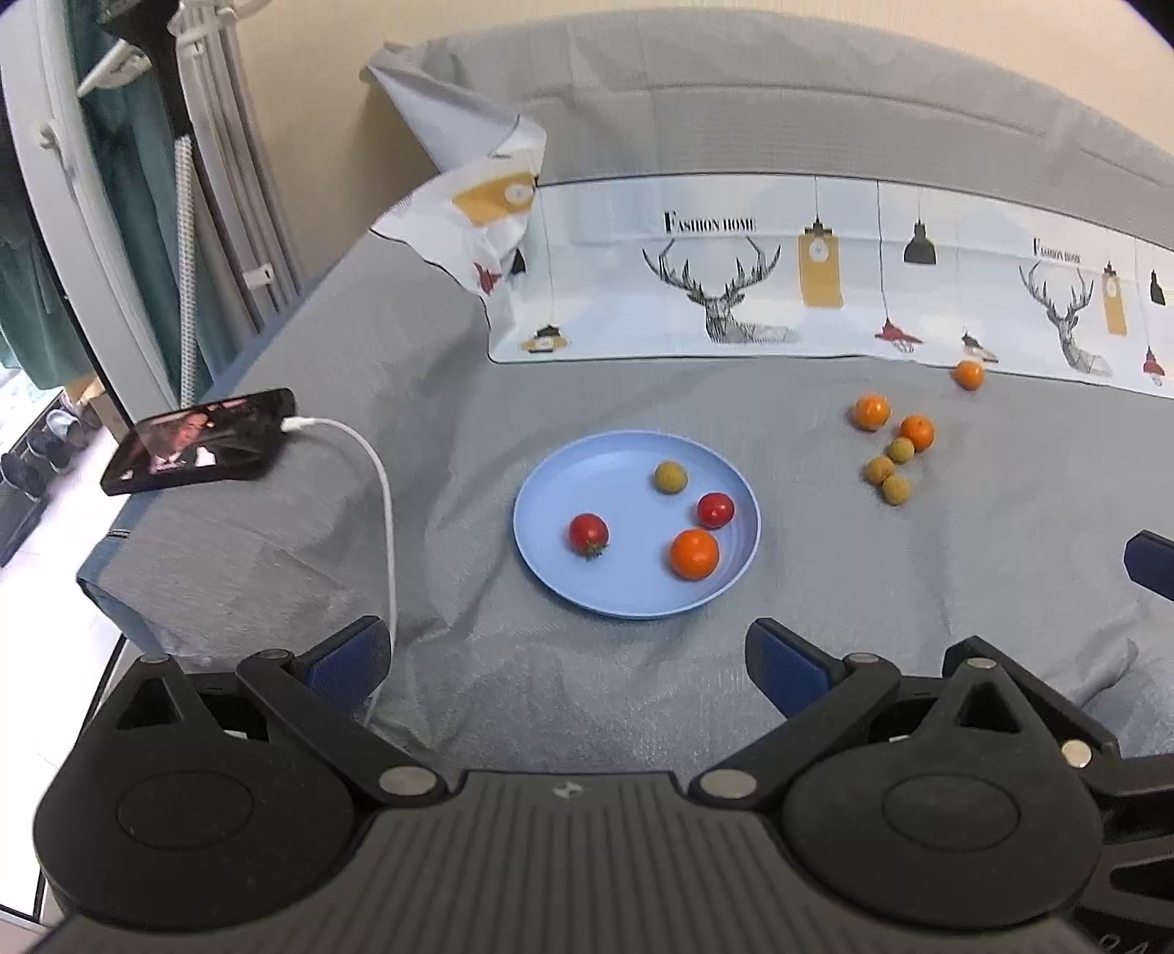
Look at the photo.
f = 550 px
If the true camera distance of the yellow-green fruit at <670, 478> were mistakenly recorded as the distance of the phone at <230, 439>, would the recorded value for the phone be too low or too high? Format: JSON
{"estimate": "too high"}
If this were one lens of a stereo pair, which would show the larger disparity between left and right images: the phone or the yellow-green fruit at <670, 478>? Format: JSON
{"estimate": "the phone"}
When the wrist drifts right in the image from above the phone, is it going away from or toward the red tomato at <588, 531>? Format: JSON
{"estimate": "toward"}
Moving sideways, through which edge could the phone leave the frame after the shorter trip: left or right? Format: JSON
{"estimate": "left"}
